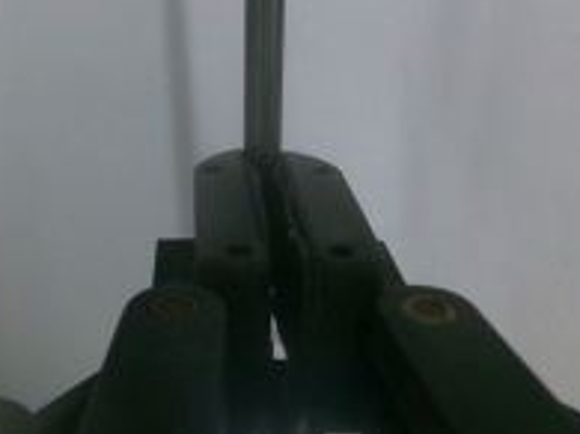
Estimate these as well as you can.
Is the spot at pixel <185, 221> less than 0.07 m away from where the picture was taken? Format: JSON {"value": false}
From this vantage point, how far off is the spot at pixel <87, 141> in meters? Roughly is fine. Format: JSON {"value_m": 0.18}
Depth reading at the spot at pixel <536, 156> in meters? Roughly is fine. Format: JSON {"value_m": 0.18}
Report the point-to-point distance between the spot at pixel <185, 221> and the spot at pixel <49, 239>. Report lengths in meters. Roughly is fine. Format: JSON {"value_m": 0.04}
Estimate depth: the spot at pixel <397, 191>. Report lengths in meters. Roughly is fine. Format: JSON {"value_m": 0.18}
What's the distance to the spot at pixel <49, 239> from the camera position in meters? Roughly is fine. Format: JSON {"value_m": 0.18}
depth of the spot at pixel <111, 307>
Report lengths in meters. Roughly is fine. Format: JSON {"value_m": 0.18}
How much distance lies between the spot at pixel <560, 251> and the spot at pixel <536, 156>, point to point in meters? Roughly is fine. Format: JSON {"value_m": 0.03}
